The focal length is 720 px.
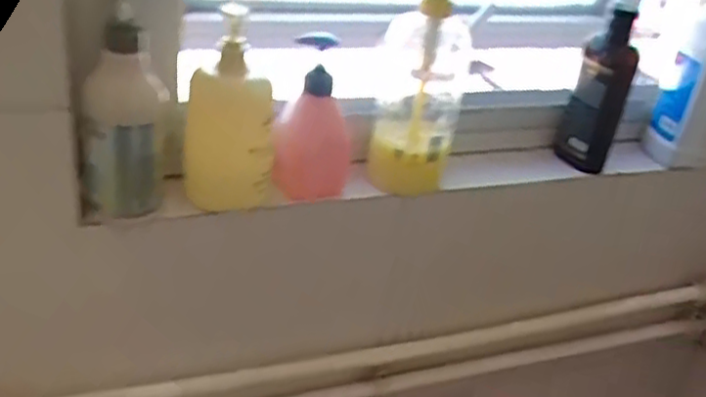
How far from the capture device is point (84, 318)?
2.735 feet

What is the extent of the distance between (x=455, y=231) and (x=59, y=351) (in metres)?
0.516

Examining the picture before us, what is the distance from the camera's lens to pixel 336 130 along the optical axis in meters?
0.754

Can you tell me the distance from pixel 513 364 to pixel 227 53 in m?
0.601

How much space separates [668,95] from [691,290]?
0.321 m

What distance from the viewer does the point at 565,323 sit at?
101.4 centimetres

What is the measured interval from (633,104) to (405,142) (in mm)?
407

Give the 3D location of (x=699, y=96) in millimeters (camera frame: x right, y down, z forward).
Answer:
(489, -144, 1013)

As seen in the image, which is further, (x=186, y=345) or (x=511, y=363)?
(x=511, y=363)

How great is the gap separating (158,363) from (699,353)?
0.826 m

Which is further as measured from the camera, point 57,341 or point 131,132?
point 57,341

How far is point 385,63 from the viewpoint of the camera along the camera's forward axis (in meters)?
0.822

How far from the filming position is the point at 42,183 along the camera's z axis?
2.543ft

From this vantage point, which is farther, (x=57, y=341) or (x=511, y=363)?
(x=511, y=363)

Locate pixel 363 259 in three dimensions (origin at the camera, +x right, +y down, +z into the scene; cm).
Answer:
(1.3, 8.0, 94.3)

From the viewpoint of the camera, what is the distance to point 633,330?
108.4 centimetres

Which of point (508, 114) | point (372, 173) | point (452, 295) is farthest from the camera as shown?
point (452, 295)

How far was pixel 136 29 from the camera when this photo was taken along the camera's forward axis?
0.624 meters

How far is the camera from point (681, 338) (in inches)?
44.19

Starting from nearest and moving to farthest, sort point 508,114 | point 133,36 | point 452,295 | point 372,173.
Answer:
point 133,36 → point 372,173 → point 508,114 → point 452,295

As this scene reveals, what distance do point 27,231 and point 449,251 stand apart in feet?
1.788

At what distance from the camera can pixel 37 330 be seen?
2.786 feet

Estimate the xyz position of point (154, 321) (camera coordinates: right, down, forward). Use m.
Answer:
(-0.225, 0.139, 0.815)
